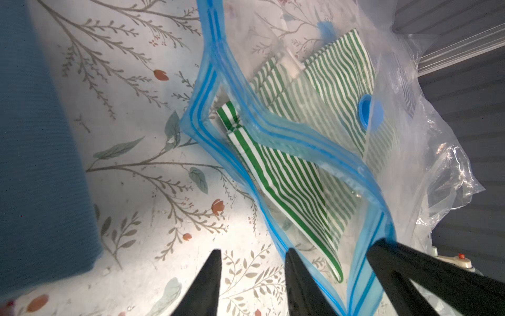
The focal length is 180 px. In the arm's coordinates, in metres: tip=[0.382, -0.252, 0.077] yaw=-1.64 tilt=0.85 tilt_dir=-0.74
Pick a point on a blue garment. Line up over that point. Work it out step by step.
Blue garment: at (50, 240)
Where the gripper would land: (210, 235)
Error right in the image ≈ -0.081 m
Error up in the image ≈ 0.016 m (measured in the arm's xy plane; from this camera angle, the point appears below the landing spot)
Image right, in the arm's axes = (cos(yaw), sin(yaw)) = (cos(-1.64), sin(-1.64)) = (-0.069, -0.998)
Image up, in the arm's axes = (-sin(yaw), cos(yaw)) = (0.998, -0.069)
Move = error right × image right + error up × image up = -0.081 × (-0.069, -0.998) + 0.016 × (0.998, -0.069) = (0.022, 0.080) m
New position = tip + move = (0.382, -0.252) + (0.022, 0.080) = (0.404, -0.172) m
Distance to move = √(0.022² + 0.080²) = 0.083 m
Lined up before the move (within 0.02 m)? 0.083 ≥ 0.02, so no
